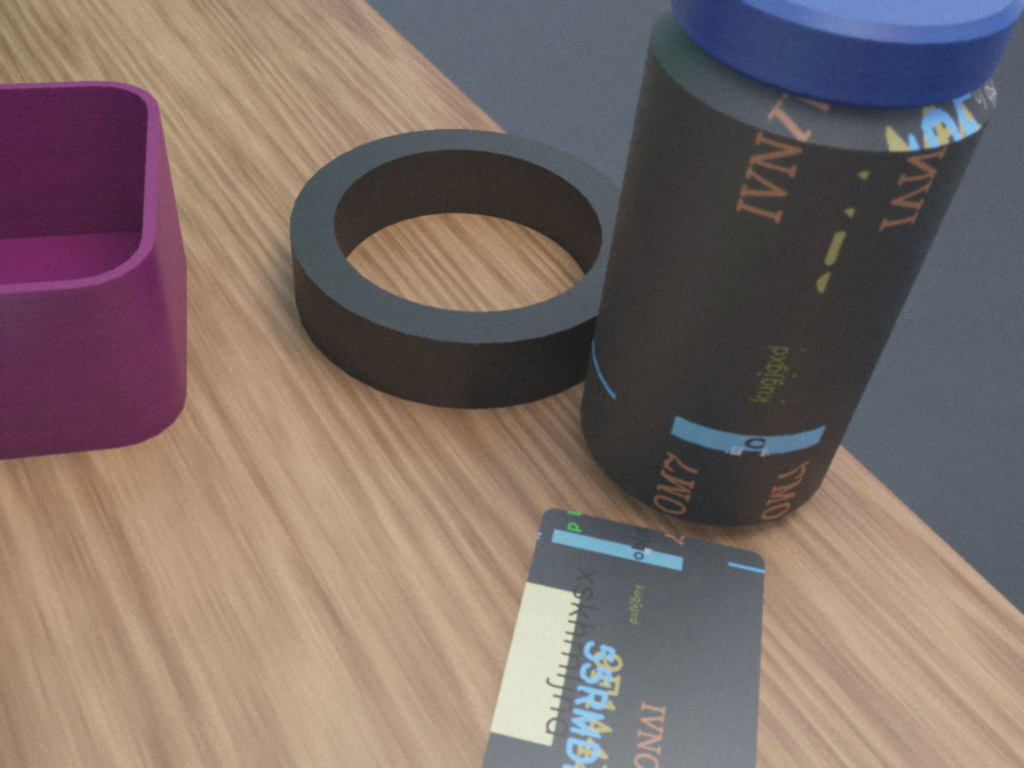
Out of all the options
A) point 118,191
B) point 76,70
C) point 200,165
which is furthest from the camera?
point 76,70

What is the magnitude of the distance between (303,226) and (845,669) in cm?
17.8

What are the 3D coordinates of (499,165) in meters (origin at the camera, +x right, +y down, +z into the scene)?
(-0.004, -0.068, 0.322)

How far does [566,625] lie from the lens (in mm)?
229

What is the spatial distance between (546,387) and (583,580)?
59 millimetres

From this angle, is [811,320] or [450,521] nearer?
[811,320]

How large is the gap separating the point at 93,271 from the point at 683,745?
0.206 metres

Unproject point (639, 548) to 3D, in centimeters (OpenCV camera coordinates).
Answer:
(3.0, 3.9, 24.6)

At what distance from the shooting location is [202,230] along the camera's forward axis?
0.319m

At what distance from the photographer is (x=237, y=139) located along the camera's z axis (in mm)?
356

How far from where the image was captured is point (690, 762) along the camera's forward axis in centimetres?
20.9

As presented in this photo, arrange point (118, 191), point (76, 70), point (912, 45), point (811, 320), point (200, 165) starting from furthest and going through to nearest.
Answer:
point (76, 70), point (200, 165), point (118, 191), point (811, 320), point (912, 45)

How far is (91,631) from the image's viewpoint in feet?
0.720

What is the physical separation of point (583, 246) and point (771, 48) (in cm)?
14.9

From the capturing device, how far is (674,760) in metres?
0.209

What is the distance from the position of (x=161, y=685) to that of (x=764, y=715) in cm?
12.6

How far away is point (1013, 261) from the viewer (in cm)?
145.2

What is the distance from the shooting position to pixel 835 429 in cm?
23.3

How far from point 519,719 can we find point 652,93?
5.01 inches

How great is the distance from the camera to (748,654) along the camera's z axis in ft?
0.747

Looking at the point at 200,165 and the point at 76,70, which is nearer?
the point at 200,165

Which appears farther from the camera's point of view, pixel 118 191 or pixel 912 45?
pixel 118 191

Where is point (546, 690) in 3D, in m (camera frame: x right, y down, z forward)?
(0.007, 0.065, 0.218)
